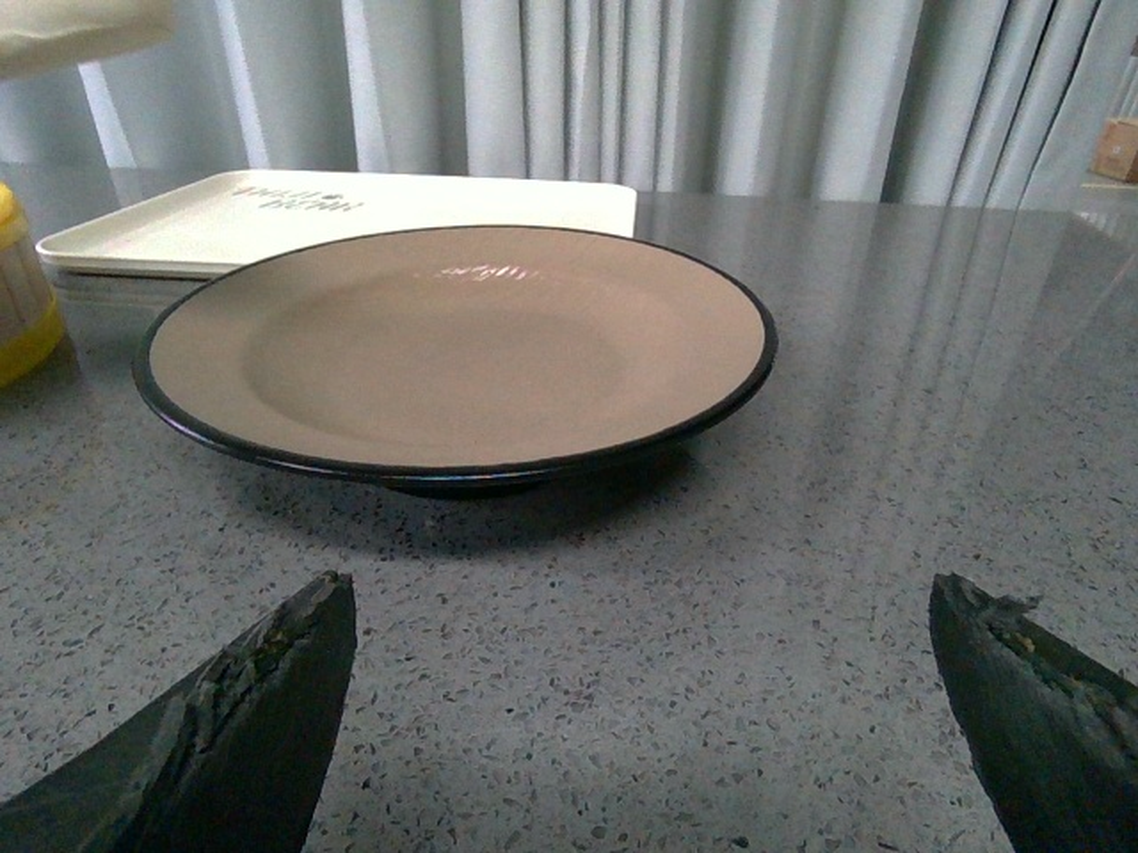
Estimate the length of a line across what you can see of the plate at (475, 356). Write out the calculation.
Real span ≈ 20.2 cm
Edges: (135, 378), (776, 338)
Span in pixels = √((776 - 135)² + (378 - 338)²) = 642 px
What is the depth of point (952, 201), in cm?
65.3
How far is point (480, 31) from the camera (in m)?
0.615
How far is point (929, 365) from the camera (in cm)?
34.6
